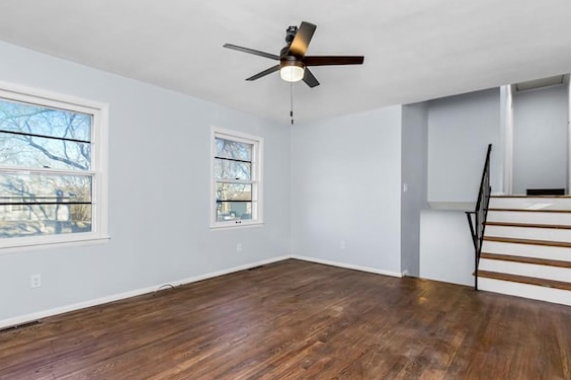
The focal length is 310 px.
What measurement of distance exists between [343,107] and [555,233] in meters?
3.37

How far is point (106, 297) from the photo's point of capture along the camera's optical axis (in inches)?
137

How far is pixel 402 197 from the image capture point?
4.77 m

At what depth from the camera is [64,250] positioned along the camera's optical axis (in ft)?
10.4

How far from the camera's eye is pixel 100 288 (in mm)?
3438

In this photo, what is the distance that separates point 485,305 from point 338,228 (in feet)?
7.99

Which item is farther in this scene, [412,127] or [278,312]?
[412,127]

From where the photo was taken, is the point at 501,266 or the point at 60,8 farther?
the point at 501,266

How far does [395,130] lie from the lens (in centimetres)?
480

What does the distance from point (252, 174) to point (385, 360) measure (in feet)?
12.4

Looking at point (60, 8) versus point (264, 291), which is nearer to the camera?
point (60, 8)

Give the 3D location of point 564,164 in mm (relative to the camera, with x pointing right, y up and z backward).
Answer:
(6099, 549, -6726)

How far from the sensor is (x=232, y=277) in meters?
4.63

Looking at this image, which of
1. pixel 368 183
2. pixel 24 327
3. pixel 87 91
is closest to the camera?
pixel 24 327

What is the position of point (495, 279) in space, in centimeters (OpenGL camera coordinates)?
(268, -114, -389)

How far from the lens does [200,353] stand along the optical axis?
2.40 m

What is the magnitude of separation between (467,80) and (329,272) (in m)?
3.27

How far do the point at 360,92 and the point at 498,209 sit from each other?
296 centimetres

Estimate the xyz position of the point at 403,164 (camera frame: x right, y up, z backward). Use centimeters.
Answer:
(185, 39, -482)

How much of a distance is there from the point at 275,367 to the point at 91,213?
2704 millimetres

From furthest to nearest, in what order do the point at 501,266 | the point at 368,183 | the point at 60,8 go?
the point at 368,183 → the point at 501,266 → the point at 60,8

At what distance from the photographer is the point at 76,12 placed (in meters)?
2.38

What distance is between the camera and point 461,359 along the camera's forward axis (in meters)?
2.31
